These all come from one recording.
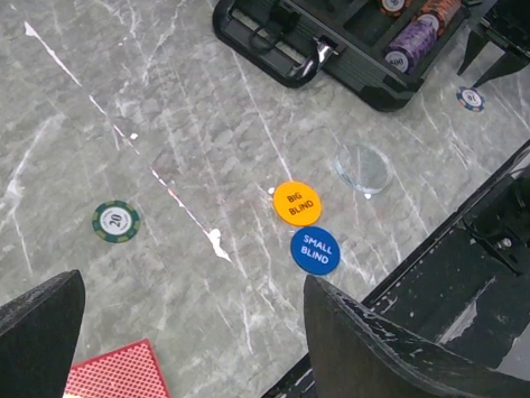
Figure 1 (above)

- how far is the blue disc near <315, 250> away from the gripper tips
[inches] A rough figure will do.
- ~13 inches.
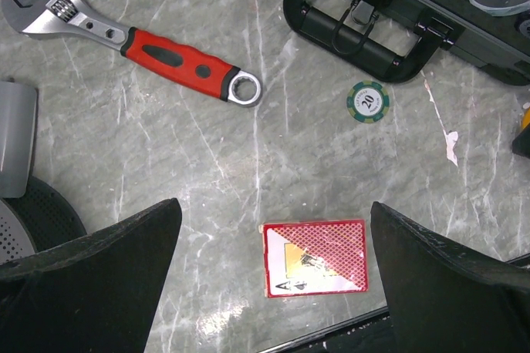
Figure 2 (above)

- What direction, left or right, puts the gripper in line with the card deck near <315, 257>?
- Right.
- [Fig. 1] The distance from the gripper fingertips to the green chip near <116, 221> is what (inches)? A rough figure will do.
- ~11 inches.
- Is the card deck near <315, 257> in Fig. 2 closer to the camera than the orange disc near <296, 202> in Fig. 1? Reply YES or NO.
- YES.
